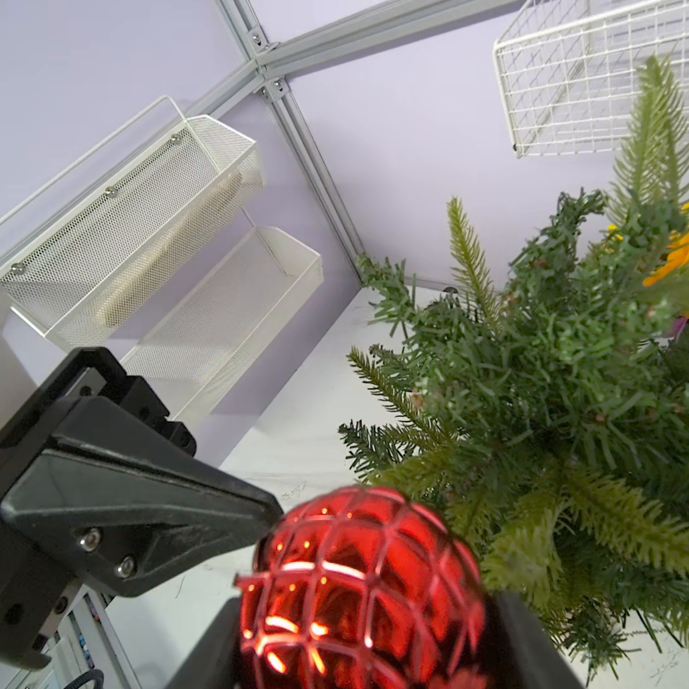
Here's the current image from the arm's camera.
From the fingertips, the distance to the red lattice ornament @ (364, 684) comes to 19 millimetres.
